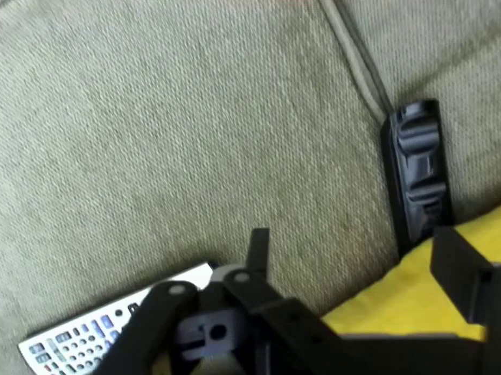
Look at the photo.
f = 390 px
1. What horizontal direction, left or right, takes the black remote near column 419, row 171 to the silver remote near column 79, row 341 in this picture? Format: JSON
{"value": "left"}
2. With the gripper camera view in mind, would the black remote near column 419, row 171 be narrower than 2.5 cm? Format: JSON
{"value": false}
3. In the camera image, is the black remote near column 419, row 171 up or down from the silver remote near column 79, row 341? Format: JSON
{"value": "up"}
